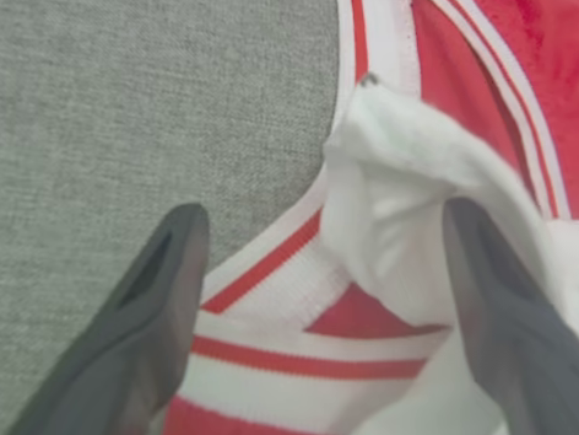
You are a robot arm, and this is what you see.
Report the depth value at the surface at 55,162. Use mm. Roughly 138 millimeters.
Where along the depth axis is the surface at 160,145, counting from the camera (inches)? Roughly 5.7 inches.
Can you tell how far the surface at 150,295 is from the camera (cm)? Roughly 8.7 centimeters.
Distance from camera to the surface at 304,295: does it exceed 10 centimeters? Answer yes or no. Yes.
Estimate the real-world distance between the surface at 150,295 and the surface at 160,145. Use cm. Roughly 6.5 centimeters.
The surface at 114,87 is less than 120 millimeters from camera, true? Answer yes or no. No.
